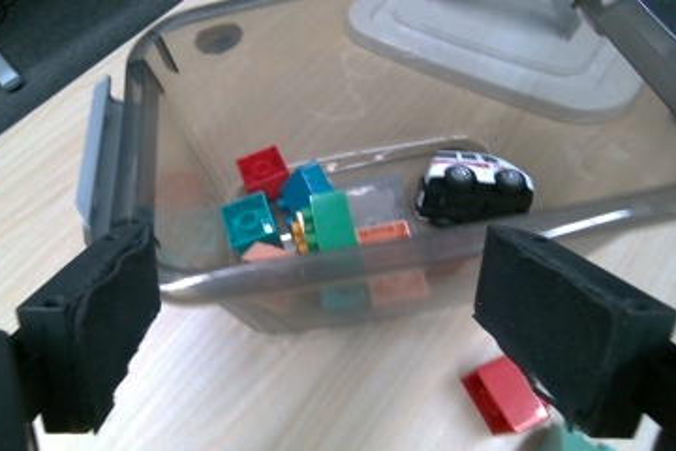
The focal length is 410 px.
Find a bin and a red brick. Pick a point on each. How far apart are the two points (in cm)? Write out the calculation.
Bin: pixel (147, 123), depth ~ 19.0 cm
Red brick: pixel (265, 170), depth ~ 29.3 cm
Offset in the image plane ~ 5.2 cm
Depth offset = 29.3 - 19.0 = 10.3 cm
Straight-line distance = sqrt(offset in the image plane**2 + depth offset**2) = sqrt(5.2**2 + 10.3**2) = 11.5 cm
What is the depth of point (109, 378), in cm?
7.4
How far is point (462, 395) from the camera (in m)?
0.225
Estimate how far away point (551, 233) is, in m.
0.128
